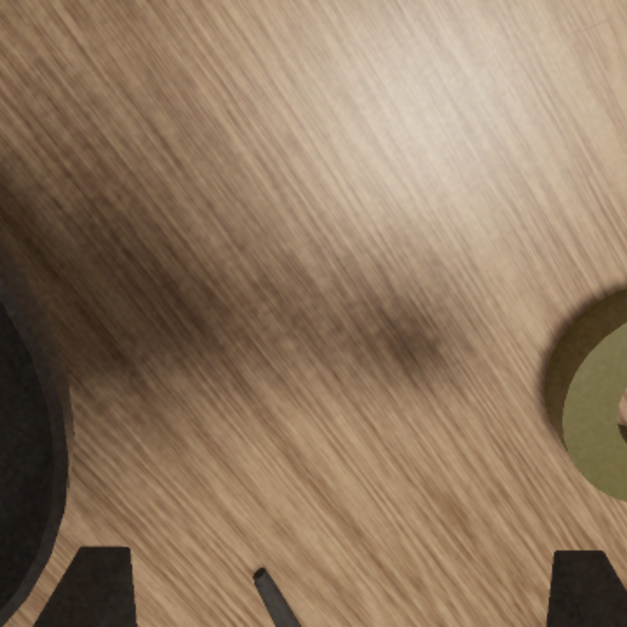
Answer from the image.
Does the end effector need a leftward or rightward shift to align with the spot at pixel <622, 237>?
right
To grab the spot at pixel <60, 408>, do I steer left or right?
left
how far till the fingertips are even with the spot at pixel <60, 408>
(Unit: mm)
29mm
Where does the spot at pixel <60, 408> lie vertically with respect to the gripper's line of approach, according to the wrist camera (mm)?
26mm up
